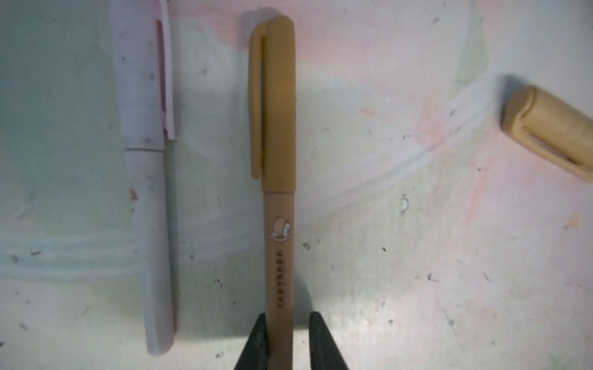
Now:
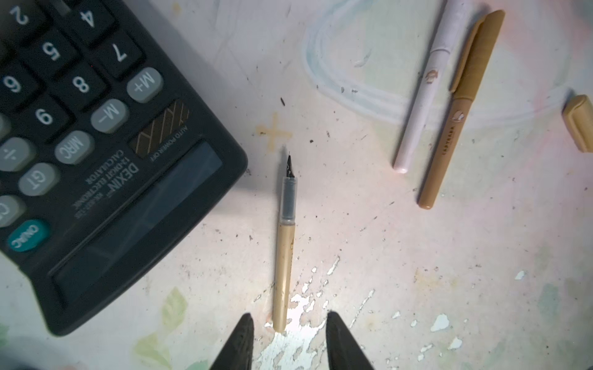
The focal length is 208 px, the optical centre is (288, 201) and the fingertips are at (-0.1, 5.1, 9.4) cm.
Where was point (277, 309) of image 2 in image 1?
out of view
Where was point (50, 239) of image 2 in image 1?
out of view
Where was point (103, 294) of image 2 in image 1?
out of view
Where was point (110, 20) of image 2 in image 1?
out of view
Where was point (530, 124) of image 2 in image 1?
[427, 174]
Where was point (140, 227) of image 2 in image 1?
out of view
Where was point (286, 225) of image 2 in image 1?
out of view
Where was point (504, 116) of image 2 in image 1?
[357, 184]
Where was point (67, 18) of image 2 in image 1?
out of view
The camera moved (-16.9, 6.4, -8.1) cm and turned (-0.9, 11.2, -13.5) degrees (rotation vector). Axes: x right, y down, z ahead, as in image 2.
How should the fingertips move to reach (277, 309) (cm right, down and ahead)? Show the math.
In image 1: out of view, so can't triangulate
Depth by eye ≈ 15.9 cm
Right of the camera ≈ -0.8 cm
Down from the camera ≈ 7.7 cm
From the fingertips = (right, down, depth) − fingertips = (-0.8, 7.7, 15.9) − (-0.1, 5.1, 9.4) = (-0.7, 2.6, 6.5) cm
Would closing now pinch that exact spot? no
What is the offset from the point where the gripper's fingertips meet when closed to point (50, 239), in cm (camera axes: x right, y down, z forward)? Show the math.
In image 1: out of view, so can't triangulate
Depth by eye ≈ 10.2 cm
Right of the camera ≈ -11.7 cm
Down from the camera ≈ 1.7 cm
From the fingertips = (right, down, depth) − fingertips = (-11.7, 1.7, 10.2) − (-0.1, 5.1, 9.4) = (-11.6, -3.4, 0.8) cm
Would closing now pinch that exact spot? no
